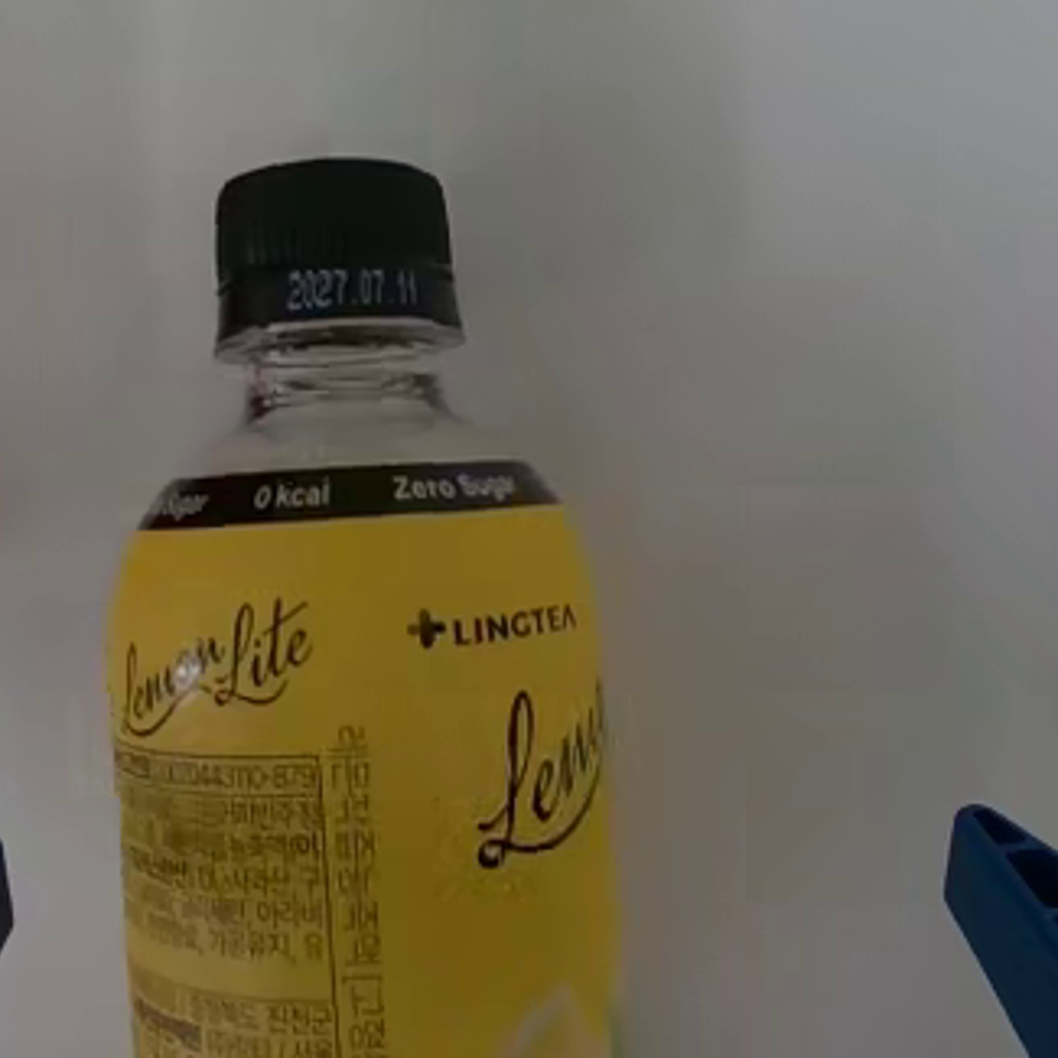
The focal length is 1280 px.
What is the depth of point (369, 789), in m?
0.136
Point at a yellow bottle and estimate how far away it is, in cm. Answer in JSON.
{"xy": [405, 942], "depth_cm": 13.6}
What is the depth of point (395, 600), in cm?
13.9
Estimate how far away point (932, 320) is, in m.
0.194
